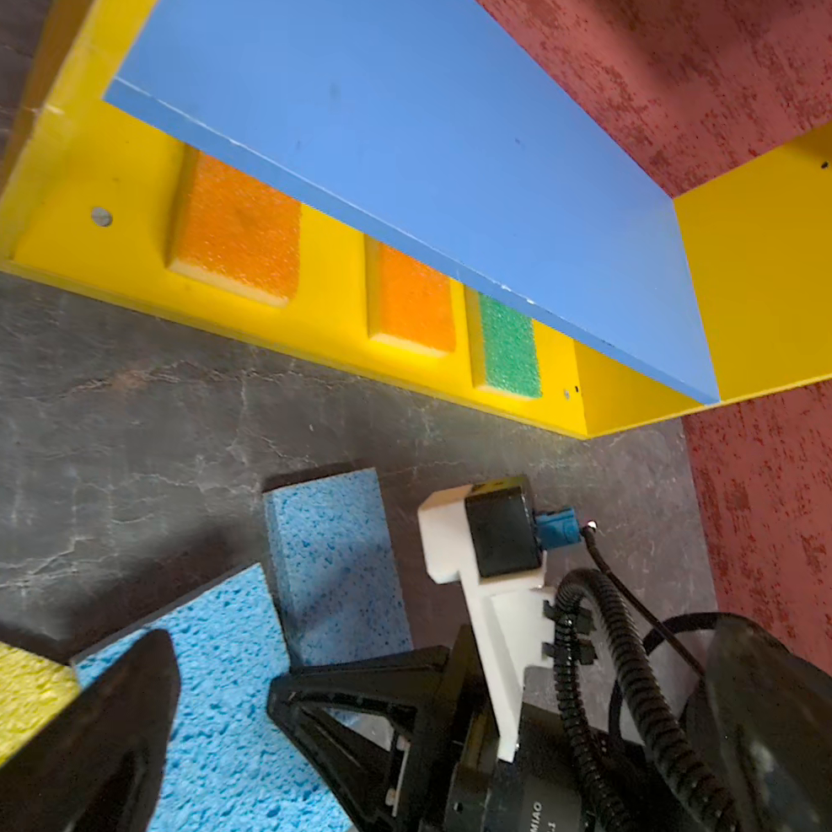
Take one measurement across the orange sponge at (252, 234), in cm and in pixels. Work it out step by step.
True span ≈ 7.0 cm
Edge pixels: (175, 208), (298, 250)
Apparent span = √((298 − 175)² + (250 − 208)²) = 130 px
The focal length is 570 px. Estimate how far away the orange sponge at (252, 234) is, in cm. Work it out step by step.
Distance = focal length × true span / apparent span = 570 × 7.0 / 130 = 30.7 cm
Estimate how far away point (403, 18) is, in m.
0.303
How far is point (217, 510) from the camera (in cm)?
29.8
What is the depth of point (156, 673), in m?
0.088
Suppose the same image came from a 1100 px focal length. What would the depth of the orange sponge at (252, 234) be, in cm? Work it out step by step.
Distance = focal length × true span / apparent span = 1100 × 7.0 / 130 = 59.2 cm
